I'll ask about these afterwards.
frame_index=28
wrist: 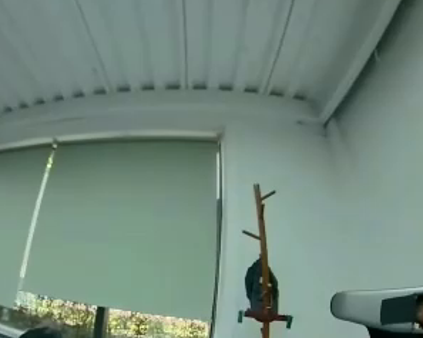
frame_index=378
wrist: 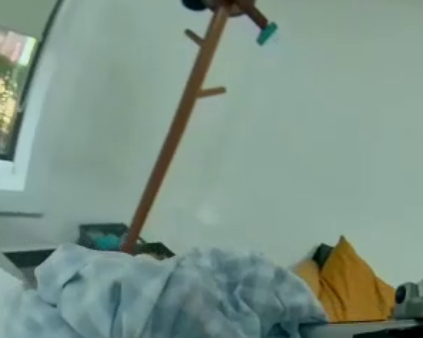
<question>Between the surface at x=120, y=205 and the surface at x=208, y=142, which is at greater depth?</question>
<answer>the surface at x=208, y=142</answer>
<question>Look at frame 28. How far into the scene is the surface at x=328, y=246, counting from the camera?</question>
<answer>157cm</answer>
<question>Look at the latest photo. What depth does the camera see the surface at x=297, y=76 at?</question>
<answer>128cm</answer>
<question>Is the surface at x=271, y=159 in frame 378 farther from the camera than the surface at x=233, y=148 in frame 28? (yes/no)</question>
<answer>no</answer>
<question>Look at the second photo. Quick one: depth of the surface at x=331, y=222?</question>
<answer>105cm</answer>
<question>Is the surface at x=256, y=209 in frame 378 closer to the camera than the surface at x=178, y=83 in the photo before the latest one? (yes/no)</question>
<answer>yes</answer>
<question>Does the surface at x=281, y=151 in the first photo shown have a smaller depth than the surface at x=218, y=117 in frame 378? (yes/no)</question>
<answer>no</answer>
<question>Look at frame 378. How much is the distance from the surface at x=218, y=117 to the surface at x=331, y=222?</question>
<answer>81cm</answer>
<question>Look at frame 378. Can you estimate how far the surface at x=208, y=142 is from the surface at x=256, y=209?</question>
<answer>47cm</answer>
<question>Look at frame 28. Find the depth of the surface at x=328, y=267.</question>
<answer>148cm</answer>
